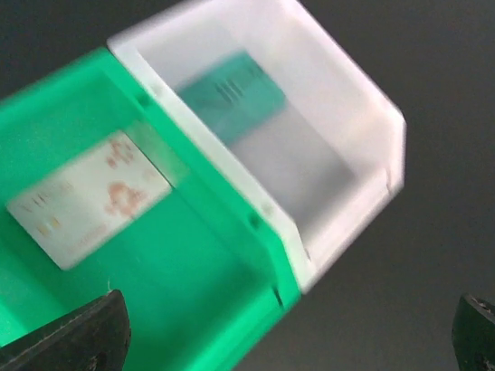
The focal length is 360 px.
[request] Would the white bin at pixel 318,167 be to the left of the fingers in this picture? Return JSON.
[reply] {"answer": false}
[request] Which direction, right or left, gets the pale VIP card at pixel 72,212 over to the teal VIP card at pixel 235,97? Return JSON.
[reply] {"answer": "right"}
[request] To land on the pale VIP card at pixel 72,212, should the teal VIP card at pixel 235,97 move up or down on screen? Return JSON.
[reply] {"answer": "down"}
